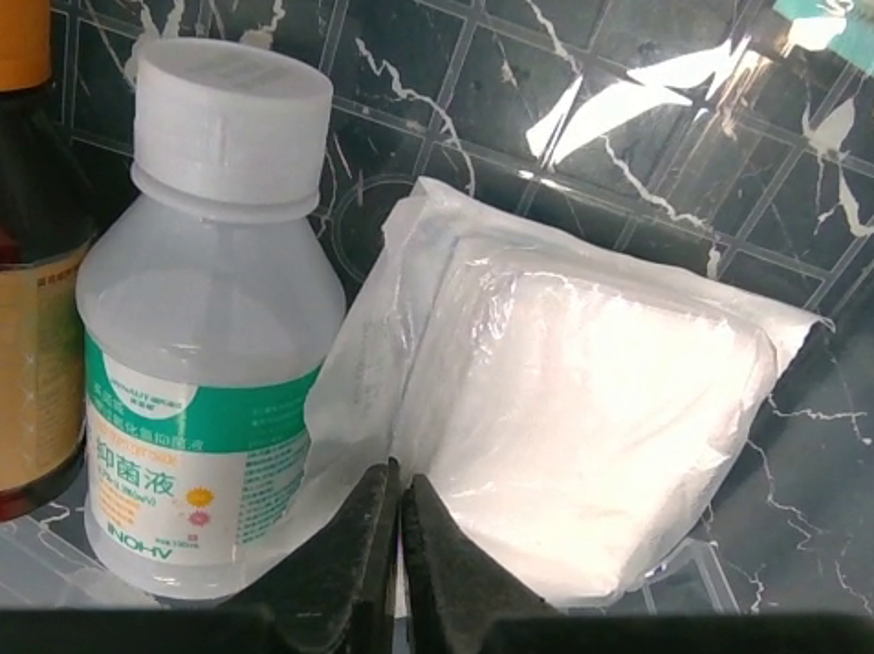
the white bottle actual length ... 10.2 cm
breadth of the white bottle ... 4.2 cm
